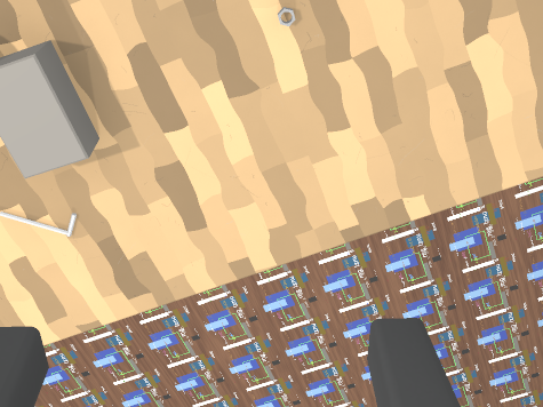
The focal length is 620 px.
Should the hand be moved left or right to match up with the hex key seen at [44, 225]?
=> Left.
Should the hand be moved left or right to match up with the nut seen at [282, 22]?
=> Right.
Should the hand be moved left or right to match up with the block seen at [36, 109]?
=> Left.
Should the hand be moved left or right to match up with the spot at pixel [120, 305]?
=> Left.
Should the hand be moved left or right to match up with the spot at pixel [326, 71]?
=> Right.
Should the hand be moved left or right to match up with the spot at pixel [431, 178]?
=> Right.
